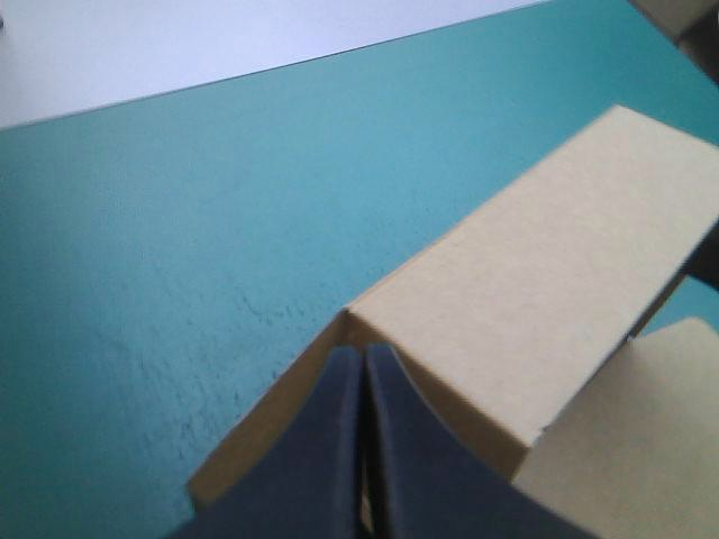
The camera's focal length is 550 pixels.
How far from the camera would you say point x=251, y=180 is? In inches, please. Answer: Roughly 21.0 inches from the viewpoint.
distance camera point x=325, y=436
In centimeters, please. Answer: About 8.2 centimeters.
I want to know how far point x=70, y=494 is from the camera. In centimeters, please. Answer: About 36.3 centimeters.
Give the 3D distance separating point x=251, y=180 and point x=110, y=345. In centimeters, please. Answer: They're about 19.6 centimeters apart.
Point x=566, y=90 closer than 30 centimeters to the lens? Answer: No.
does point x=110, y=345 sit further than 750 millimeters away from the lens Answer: No.
